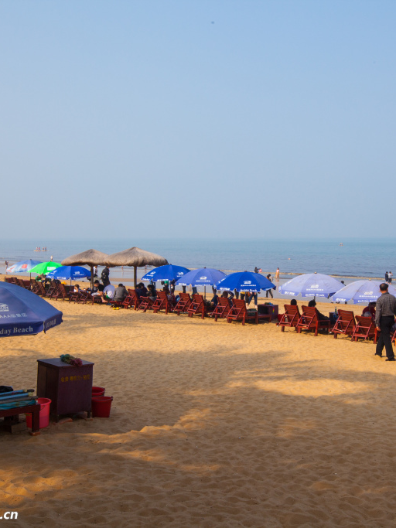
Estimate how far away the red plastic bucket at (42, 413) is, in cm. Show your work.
Edge pixels: (40, 397), (40, 428)
Actual span ≈ 35.9 cm
Span in the image = 428 - 397 = 31 px
Focal length ≈ 510 px
Depth = focal length * actual span / span in the image = 510 * 35.9 / 31 = 590.6 cm
